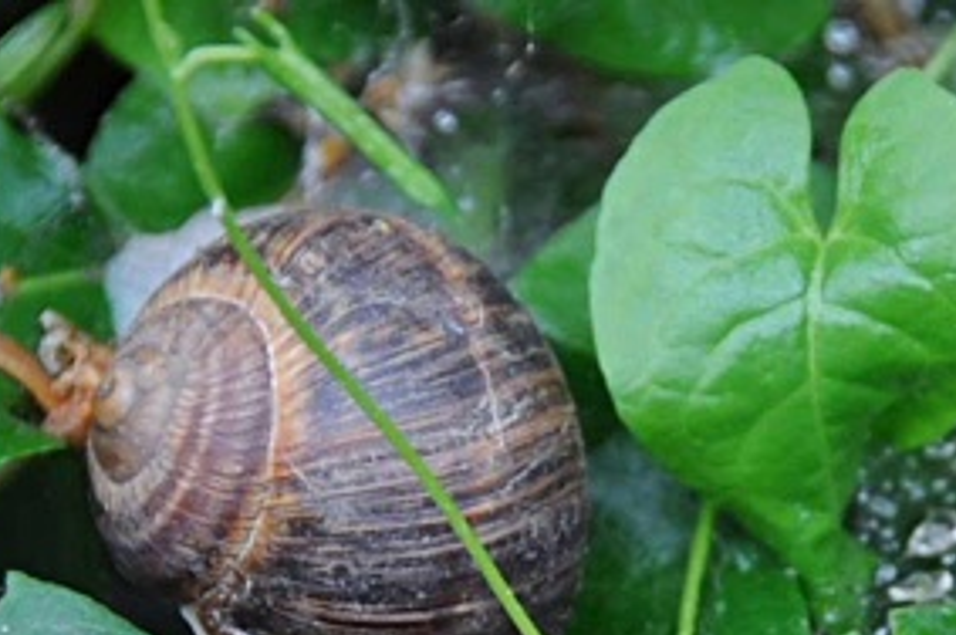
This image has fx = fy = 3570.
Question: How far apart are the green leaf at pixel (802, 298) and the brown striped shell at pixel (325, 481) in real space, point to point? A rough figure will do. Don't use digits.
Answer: Thirty-five millimetres

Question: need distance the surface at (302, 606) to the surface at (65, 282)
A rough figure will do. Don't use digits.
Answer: Thirty-seven millimetres

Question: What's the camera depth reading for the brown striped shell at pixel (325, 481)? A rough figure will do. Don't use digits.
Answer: Two hundred forty-three millimetres

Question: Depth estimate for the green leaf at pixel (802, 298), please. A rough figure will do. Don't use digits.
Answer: Two hundred forty millimetres

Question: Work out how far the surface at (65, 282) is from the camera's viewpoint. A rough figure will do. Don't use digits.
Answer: Two hundred sixty-five millimetres

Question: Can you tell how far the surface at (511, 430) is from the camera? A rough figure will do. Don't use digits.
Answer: Two hundred forty-five millimetres

